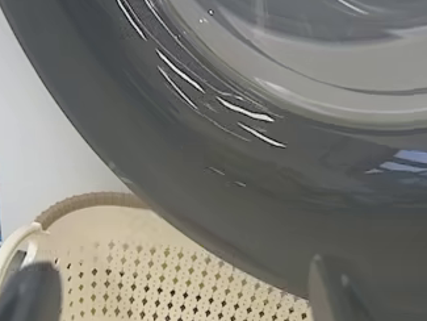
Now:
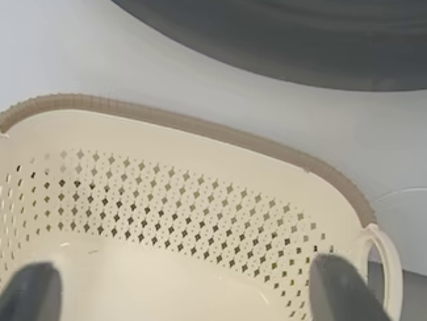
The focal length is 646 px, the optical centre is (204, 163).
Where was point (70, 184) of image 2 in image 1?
[102, 273]
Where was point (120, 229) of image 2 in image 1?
[148, 312]
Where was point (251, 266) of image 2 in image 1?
out of view
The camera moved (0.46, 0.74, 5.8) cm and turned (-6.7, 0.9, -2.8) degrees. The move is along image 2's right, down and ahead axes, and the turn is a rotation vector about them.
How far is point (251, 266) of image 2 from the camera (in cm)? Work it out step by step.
Same point in image 1: out of view, so can't triangulate
Depth ≈ 55.4 cm
